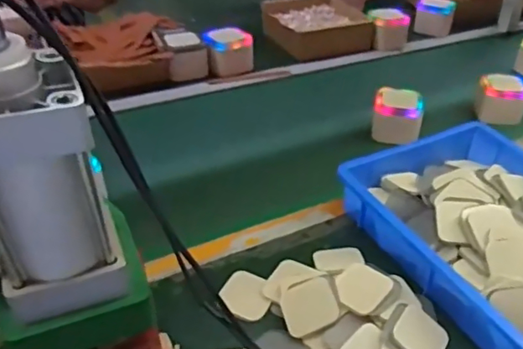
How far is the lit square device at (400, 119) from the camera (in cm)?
99.7
